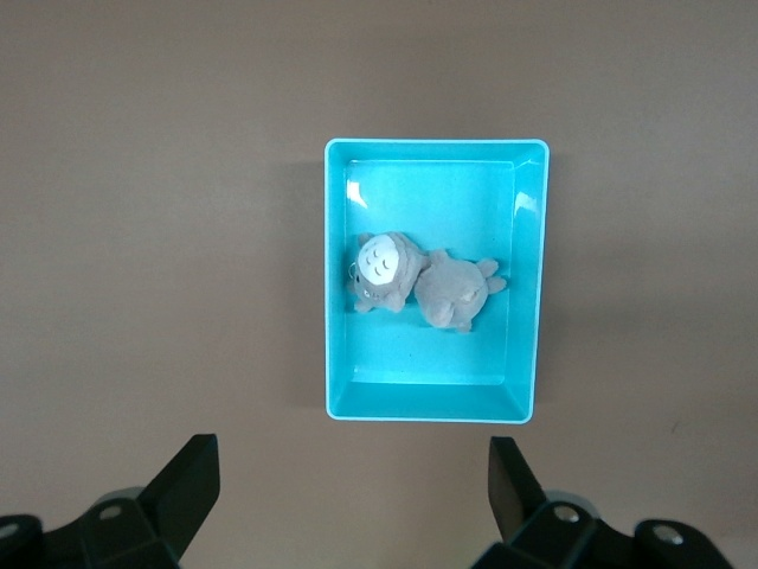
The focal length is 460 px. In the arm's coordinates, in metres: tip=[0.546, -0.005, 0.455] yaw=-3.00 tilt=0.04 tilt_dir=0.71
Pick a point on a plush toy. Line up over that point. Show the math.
Plush toy: at (454, 289)
Where the gripper would land: (385, 306)
Offset right in the image ≈ 0.081 m
Offset up in the image ≈ 0.019 m
Image right, in the arm's axes = (cos(yaw), sin(yaw)) = (cos(-3.00), sin(-3.00)) = (-0.990, -0.141)
Image up, in the arm's axes = (-sin(yaw), cos(yaw)) = (0.141, -0.990)
Move = offset right * image right + offset up * image up = 0.081 * (-0.990, -0.141) + 0.019 * (0.141, -0.990) = (-0.078, -0.030) m
New position = tip + move = (0.546, -0.005) + (-0.078, -0.030) = (0.468, -0.035) m
Distance to move = sqrt((-0.078)^2 + (-0.030)^2) = 0.084 m
Lined up to begin with (within 0.02 m)? 0.084 >= 0.02, so no
